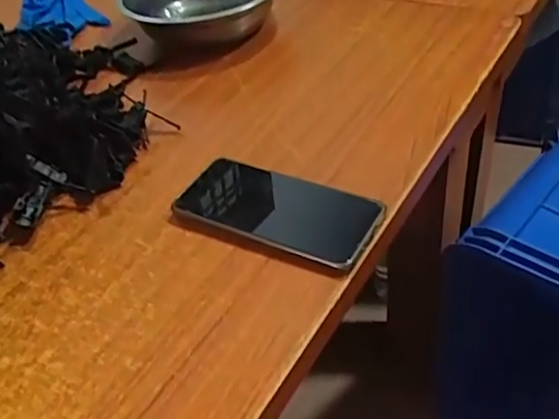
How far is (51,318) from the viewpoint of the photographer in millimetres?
437

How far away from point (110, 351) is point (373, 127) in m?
0.31

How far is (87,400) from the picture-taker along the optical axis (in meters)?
0.38

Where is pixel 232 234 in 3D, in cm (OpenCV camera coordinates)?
(-3.7, 2.0, 47.0)

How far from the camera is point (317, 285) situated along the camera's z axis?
43.4 cm

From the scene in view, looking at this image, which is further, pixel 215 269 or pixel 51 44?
pixel 51 44

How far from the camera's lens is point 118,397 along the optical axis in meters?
0.38

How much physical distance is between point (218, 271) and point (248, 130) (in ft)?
0.65

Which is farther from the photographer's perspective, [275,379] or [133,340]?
[133,340]

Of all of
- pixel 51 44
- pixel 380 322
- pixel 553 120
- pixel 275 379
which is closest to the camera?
pixel 275 379

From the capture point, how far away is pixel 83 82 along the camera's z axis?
2.184 ft

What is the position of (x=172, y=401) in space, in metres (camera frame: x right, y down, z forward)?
(-0.067, 0.120, 0.375)

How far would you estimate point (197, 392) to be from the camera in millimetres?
378

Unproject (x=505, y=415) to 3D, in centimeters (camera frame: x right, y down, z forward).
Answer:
(29.3, 26.7, 77.7)

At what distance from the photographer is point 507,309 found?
679mm

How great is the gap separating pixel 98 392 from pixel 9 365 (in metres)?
0.07

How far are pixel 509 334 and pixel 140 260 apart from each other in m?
0.45

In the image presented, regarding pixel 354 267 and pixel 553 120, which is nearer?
pixel 354 267

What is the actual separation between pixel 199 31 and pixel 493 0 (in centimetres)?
35.6

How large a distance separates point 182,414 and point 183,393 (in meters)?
0.01

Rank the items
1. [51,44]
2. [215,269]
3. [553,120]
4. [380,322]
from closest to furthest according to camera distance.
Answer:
1. [215,269]
2. [51,44]
3. [380,322]
4. [553,120]

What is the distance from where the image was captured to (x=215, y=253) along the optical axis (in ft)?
1.55

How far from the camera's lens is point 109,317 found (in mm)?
433
